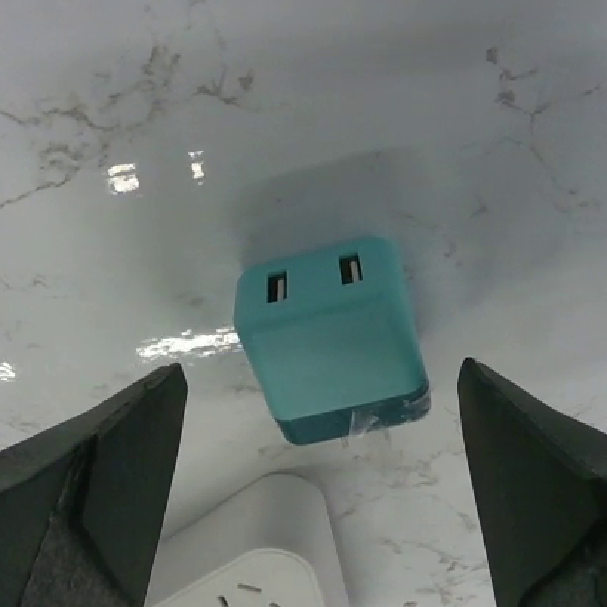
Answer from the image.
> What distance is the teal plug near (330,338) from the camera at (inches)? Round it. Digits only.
5
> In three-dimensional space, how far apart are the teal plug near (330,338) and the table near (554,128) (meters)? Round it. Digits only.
0.07
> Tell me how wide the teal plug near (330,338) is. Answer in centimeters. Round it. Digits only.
4
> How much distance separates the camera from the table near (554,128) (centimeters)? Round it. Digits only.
13
